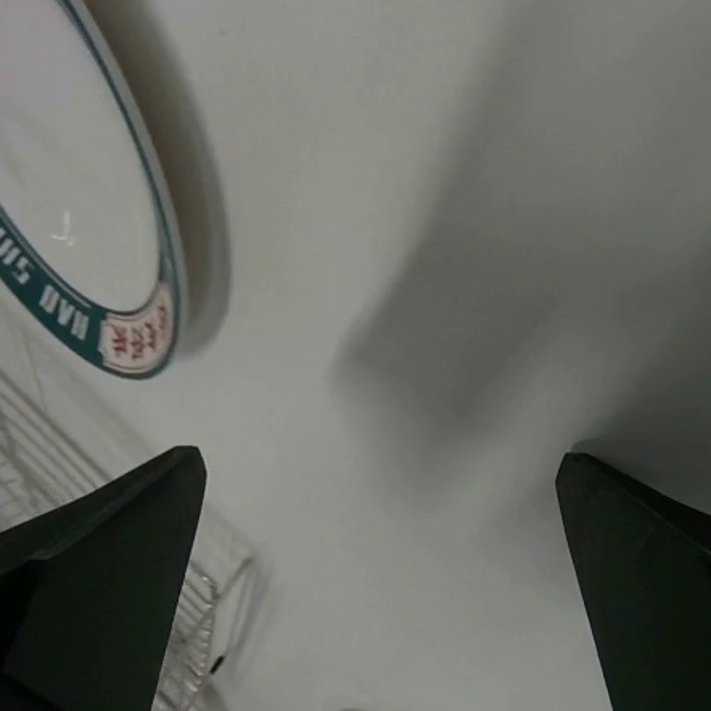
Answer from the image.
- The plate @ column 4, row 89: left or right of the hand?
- left
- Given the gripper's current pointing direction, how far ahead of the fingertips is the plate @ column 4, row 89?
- 13.9 cm
